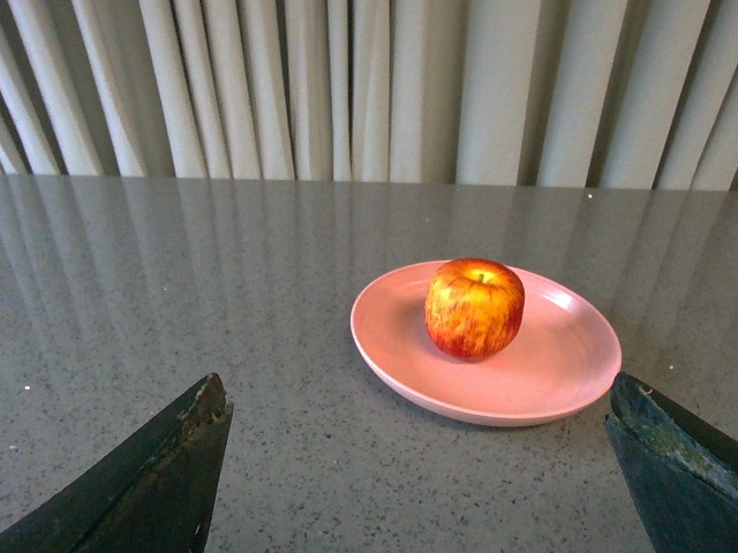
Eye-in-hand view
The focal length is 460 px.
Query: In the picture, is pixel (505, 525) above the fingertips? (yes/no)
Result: No.
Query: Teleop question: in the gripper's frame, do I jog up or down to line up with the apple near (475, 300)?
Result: Go down.
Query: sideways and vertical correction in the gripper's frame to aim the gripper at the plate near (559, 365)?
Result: It's 13.0 cm right and 15.0 cm down.
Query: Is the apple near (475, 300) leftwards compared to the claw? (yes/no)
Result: no
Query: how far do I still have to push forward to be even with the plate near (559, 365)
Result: Roughly 18.1 cm ahead of the tips.
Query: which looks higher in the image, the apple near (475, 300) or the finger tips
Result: The apple near (475, 300) is higher in the image.
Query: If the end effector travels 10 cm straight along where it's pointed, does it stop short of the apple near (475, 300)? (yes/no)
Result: yes
